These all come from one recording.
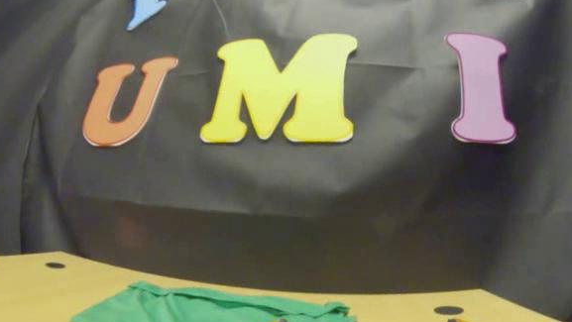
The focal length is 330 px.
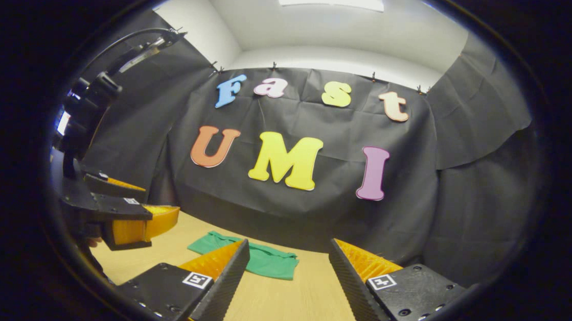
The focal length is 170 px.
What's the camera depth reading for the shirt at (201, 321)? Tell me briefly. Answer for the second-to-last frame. That's 40.6 cm.
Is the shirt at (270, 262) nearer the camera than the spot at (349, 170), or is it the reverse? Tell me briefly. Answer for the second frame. Going with the shirt at (270, 262).
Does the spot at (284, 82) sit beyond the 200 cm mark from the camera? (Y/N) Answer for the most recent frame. N
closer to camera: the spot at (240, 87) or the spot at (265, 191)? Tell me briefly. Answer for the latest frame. The closer one is the spot at (265, 191).
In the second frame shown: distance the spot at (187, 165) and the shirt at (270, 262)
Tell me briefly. roughly 79.1 cm
